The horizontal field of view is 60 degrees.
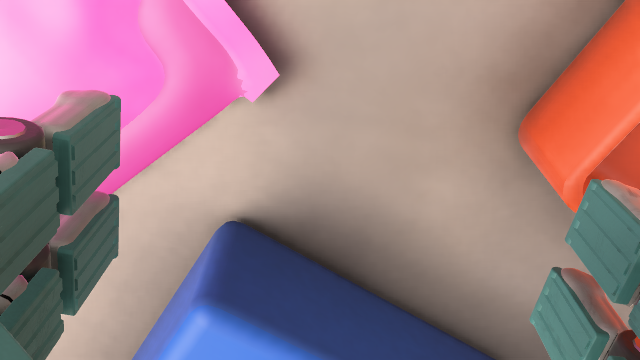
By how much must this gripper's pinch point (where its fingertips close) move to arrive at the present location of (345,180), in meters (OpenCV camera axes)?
(0.003, -0.010, 0.066)

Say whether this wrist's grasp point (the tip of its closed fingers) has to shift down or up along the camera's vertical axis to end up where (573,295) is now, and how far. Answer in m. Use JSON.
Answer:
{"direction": "down", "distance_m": 0.020}

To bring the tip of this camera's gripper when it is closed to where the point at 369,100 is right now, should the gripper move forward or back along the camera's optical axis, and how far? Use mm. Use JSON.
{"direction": "forward", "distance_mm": 51}

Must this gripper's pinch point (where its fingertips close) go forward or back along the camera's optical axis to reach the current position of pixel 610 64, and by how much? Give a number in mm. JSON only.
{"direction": "forward", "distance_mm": 19}

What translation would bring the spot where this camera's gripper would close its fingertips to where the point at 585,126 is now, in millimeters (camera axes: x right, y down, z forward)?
(72, -26, 14)

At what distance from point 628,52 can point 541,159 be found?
4.0cm

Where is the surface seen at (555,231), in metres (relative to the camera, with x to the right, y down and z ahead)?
(0.096, 0.021, 0.224)

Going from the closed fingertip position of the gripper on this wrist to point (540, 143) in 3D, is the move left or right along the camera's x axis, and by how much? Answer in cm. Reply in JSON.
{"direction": "right", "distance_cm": 6.6}

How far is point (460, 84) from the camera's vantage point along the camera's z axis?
197 millimetres

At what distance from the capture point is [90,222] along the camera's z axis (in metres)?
0.134

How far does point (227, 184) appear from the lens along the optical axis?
0.712 feet

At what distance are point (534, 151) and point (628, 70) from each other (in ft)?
0.123

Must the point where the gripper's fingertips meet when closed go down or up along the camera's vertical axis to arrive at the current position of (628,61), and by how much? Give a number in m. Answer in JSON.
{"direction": "up", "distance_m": 0.045}

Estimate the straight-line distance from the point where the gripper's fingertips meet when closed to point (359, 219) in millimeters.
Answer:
75

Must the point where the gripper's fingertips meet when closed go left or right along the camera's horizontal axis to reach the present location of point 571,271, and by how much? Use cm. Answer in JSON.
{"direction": "right", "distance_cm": 6.3}

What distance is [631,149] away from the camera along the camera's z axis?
202mm

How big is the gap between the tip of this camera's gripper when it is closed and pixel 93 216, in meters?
0.064

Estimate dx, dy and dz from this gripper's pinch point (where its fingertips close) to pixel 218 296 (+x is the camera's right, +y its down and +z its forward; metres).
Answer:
(-0.039, 0.027, 0.028)

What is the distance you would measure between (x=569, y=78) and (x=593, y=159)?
0.041m

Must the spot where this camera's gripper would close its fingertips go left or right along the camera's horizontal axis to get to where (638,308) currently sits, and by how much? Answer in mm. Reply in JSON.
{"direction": "right", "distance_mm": 61}
